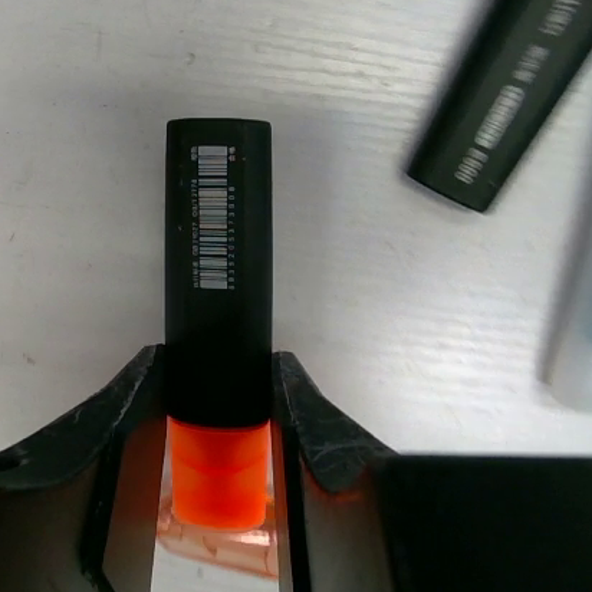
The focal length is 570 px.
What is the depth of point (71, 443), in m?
0.082
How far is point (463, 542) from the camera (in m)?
0.031
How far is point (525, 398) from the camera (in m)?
0.158
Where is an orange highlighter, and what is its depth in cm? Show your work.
Position in the image: (219, 158)
Endpoints: (165, 324), (270, 324)
Apparent size = 270 - 165 = 105 px
True size ~ 2.5 cm
Depth = focal length * true size / apparent size = 570 * 2.5 / 105 = 13.6 cm
